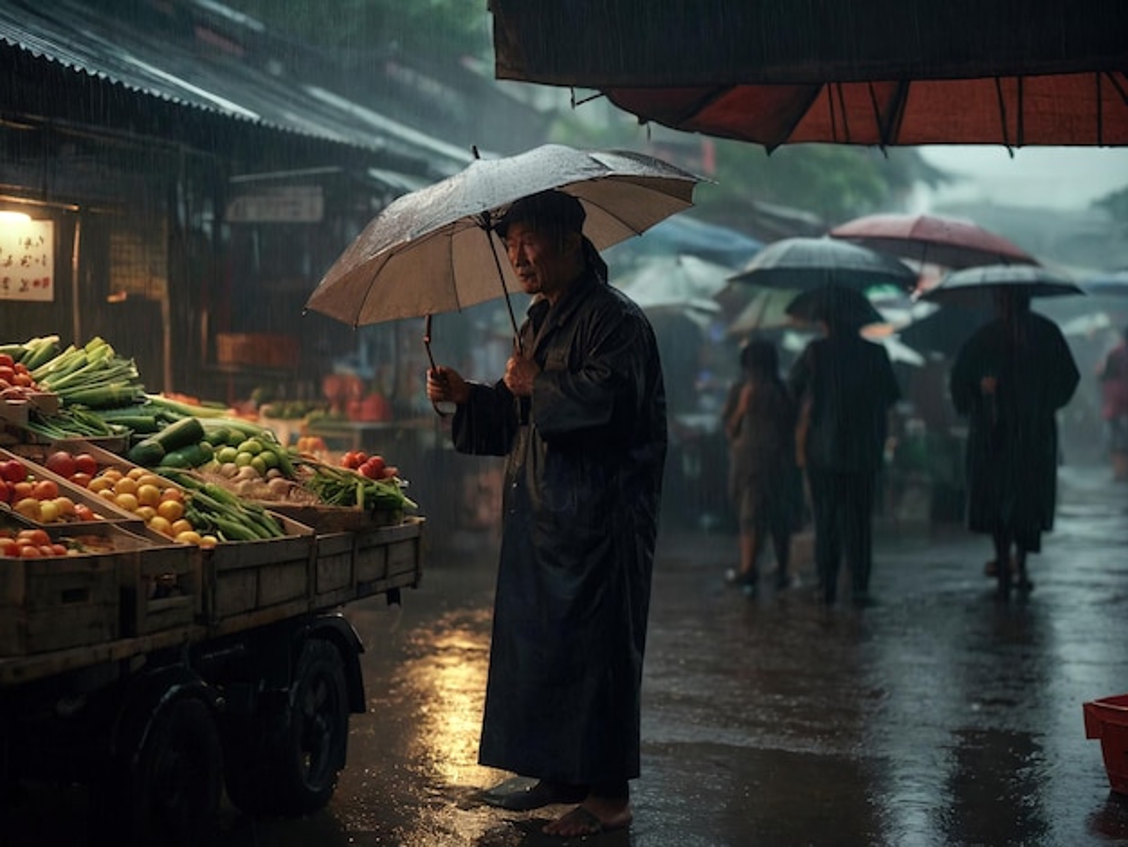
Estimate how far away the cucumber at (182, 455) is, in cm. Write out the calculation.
Edges: (158, 466), (213, 449)
Actual size ≈ 23.3 cm
Apparent size = √((213 − 158)² + (466 − 449)²) = 58 px
Focal length ≈ 1660 px
Distance from the camera = focal length × actual size / apparent size = 1660 × 23.3 / 58 = 666.9 cm
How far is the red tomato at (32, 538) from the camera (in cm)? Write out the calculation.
Edges: (18, 538), (48, 536)
Actual size ≈ 8.8 cm
Apparent size = √((48 − 18)² + (538 − 536)²) = 30 px
Distance from the camera = focal length × actual size / apparent size = 1660 × 8.8 / 30 = 486.9 cm
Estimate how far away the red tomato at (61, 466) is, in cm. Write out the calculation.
Edges: (45, 464), (75, 464)
Actual size ≈ 10.8 cm
Apparent size = 75 − 45 = 30 px
Distance from the camera = focal length × actual size / apparent size = 1660 × 10.8 / 30 = 597.6 cm
